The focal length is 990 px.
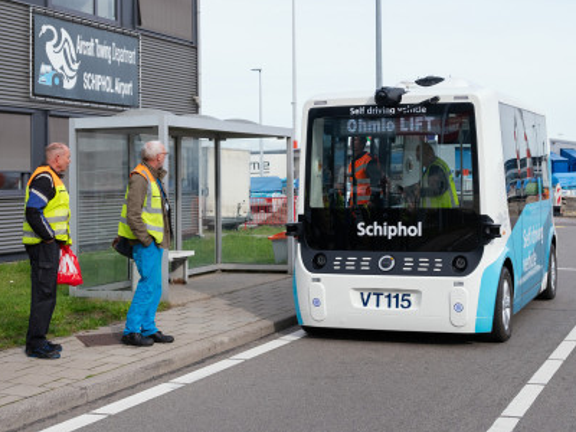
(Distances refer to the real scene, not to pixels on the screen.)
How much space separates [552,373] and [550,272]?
16.2 feet

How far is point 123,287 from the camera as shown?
12498 millimetres

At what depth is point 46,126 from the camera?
18.8m

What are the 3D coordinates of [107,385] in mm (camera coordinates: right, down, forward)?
(-1318, 1233, 7538)

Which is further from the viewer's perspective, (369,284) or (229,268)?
(229,268)

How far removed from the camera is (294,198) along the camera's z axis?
595 inches

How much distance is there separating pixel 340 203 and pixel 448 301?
4.61 ft

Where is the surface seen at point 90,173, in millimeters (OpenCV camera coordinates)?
(-2441, -534, 12503)

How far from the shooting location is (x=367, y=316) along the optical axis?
939cm

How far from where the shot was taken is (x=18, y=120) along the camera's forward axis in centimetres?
1808

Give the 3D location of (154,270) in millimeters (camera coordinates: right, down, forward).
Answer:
(-1171, 471, 8971)

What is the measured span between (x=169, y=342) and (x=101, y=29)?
12.4 metres

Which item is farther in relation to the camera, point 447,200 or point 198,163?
point 198,163

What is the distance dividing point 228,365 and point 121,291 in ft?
12.9

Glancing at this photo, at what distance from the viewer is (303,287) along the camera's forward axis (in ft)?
31.7

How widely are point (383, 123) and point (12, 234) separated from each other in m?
10.1

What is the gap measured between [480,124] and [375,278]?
68.7 inches

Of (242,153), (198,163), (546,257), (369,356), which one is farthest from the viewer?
(242,153)

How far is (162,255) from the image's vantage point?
8.97 metres

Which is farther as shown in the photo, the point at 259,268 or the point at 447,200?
the point at 259,268

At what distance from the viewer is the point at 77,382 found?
751 centimetres

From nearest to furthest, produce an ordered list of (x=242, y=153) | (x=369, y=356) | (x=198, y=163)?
1. (x=369, y=356)
2. (x=198, y=163)
3. (x=242, y=153)

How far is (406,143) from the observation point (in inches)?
370
